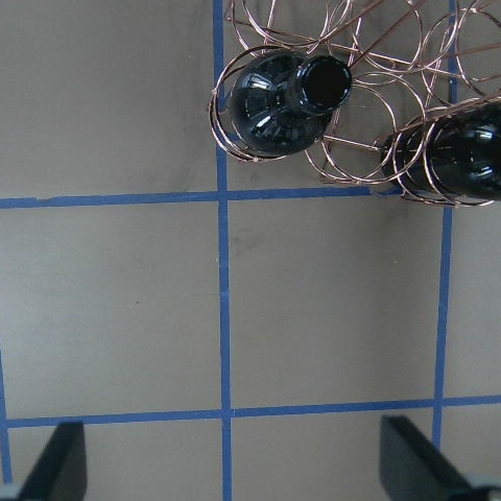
What lateral and vertical jog brings the TCP onto the line toward the bottle at column 475, row 148? No need to be exact. -> Correction is 19 centimeters right and 11 centimeters up.
Find the distance between the bottle at column 475, row 148 and the camera. No need to be exact. -> 35 centimeters from the camera.
